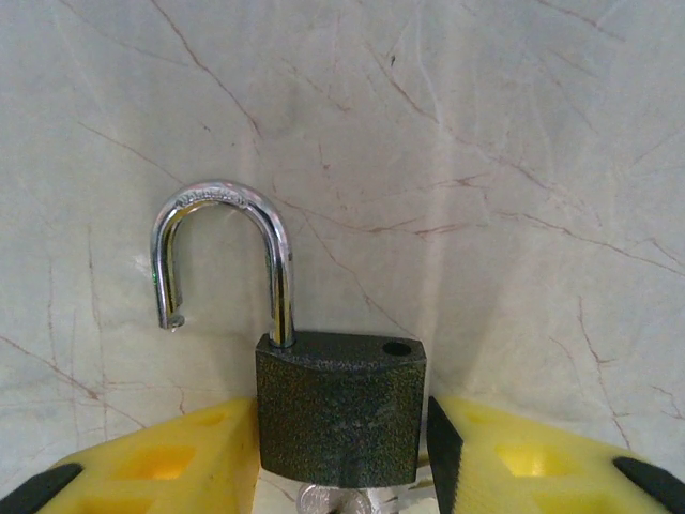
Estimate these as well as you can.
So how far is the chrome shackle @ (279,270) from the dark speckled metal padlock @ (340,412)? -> Approximately 2.8cm
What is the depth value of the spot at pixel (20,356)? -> Approximately 8.8cm
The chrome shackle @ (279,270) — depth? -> Approximately 7.9cm
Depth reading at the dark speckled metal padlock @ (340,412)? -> Approximately 7.6cm
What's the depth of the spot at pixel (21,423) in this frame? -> Approximately 9.3cm
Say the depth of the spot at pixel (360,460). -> Approximately 7.9cm
